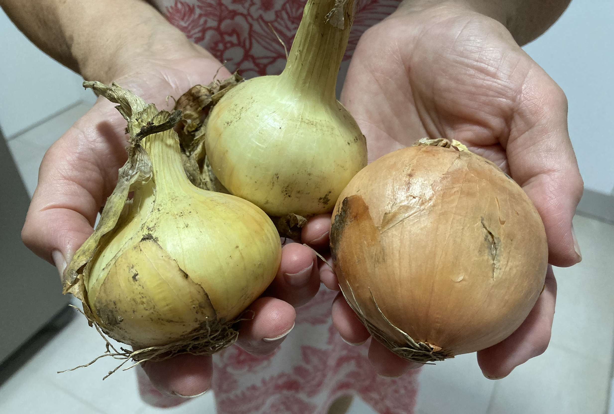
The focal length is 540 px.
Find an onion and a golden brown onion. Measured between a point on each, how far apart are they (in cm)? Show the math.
Onion: pixel (170, 249), depth ~ 19.9 cm
Golden brown onion: pixel (437, 252), depth ~ 19.7 cm
Offset in the image plane ~ 9.8 cm
Depth offset = 19.9 - 19.7 = 0.2 cm
Distance = sqrt(offset in the image plane**2 + depth offset**2) = sqrt(9.8**2 + 0.2**2) = 9.8 cm
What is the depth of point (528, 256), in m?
0.21
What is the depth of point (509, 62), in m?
0.28
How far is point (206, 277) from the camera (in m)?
0.20
